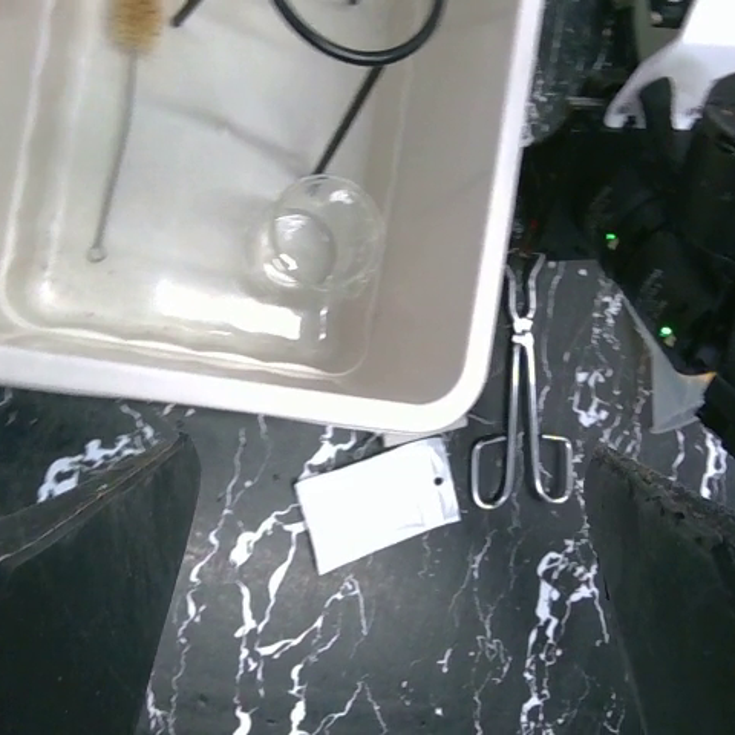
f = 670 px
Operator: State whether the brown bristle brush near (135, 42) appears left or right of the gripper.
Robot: Left
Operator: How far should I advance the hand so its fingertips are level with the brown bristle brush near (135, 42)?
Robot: 27.2 cm
